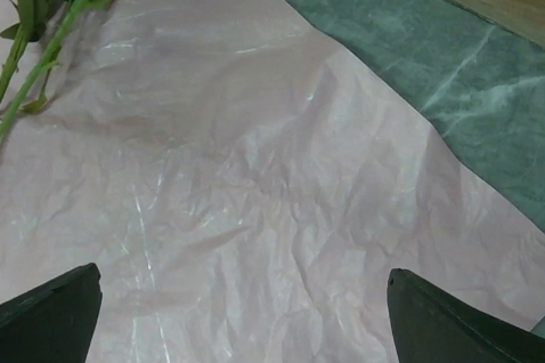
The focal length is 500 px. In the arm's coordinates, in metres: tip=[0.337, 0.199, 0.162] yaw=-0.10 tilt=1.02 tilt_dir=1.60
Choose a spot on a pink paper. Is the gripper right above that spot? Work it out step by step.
Pink paper: at (225, 167)
Where the gripper would land: (303, 279)
Offset right in the picture ≈ -0.047 m
Offset up in the picture ≈ 0.071 m
Picture right, in the arm's axes = (cos(yaw), sin(yaw)) = (cos(-0.10), sin(-0.10)) = (0.995, -0.100)
Picture up, in the arm's axes = (-sin(yaw), cos(yaw)) = (0.100, 0.995)
Move = offset right · picture right + offset up · picture up = -0.047 · (0.995, -0.100) + 0.071 · (0.100, 0.995) = (-0.040, 0.075) m
Goal = tip + move = (0.337, 0.199) + (-0.040, 0.075) = (0.297, 0.274) m
Length of the move = √((-0.040)² + 0.075²) = 0.085 m
Lined up (within 0.02 m)? 0.085 ≥ 0.02, so no
